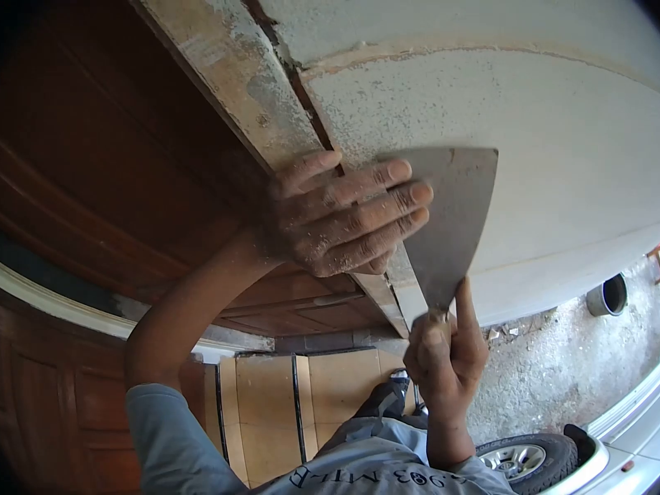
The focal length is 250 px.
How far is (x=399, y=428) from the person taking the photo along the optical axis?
463 millimetres

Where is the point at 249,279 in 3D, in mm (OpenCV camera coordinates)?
(-73, 28, 220)

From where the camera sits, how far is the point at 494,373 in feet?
3.86

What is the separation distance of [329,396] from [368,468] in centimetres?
113.5

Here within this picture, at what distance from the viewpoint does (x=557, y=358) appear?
1.06 meters

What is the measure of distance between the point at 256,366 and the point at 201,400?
395mm

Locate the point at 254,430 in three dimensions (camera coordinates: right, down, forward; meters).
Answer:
(-0.428, 0.991, 1.072)

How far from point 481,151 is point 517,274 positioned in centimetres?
148.1

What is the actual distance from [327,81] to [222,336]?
1.23 meters

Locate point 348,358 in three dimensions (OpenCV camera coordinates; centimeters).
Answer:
(9.8, 60.4, 129.3)

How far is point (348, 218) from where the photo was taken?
0.14 metres

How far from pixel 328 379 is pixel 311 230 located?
53.04 inches

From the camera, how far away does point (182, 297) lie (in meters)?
0.21

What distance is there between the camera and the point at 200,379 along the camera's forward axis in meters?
1.09

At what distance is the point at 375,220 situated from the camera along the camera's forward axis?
0.14 metres

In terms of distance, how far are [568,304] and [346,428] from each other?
5.889 feet

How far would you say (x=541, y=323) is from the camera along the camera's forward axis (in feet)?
3.95

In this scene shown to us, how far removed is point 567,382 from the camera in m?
0.93

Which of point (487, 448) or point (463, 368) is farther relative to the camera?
point (487, 448)
